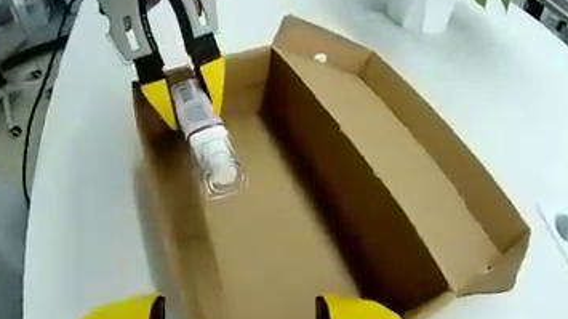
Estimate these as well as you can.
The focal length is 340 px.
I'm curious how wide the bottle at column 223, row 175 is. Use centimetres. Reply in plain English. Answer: Edge to edge, the bottle at column 223, row 175 spans 2.8 centimetres.
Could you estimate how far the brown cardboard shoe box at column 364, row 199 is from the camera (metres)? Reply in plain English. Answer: The distance from the camera to the brown cardboard shoe box at column 364, row 199 is 0.255 metres.
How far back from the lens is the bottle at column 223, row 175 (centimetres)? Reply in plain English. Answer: From where the picture was taken, the bottle at column 223, row 175 is about 20.9 centimetres away.
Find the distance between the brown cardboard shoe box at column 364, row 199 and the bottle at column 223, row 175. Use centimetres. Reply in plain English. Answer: The 3D distance between the brown cardboard shoe box at column 364, row 199 and the bottle at column 223, row 175 comes to 12.1 centimetres.
